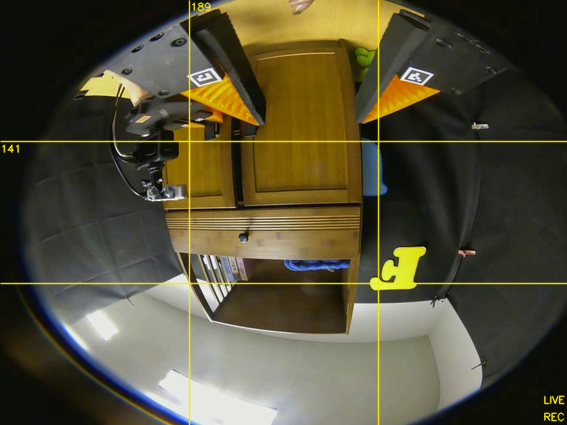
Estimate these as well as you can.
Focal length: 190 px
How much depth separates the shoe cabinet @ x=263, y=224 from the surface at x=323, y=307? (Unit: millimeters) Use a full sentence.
The depth of the surface at x=323, y=307 exceeds that of the shoe cabinet @ x=263, y=224 by 304 mm.
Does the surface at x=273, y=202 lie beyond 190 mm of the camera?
yes
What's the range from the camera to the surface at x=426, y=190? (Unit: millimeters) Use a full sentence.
The picture puts the surface at x=426, y=190 at a depth of 673 mm.
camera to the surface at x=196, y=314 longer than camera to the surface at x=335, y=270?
yes
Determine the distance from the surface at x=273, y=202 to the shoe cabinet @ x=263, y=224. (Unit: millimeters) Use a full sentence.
The real-world distance between the surface at x=273, y=202 and the shoe cabinet @ x=263, y=224 is approximately 67 mm.
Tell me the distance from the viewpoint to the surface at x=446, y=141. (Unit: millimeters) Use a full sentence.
Measured from the camera, the surface at x=446, y=141 is 563 mm away.
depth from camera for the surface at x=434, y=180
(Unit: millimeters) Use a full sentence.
The camera sees the surface at x=434, y=180 at a depth of 645 mm.
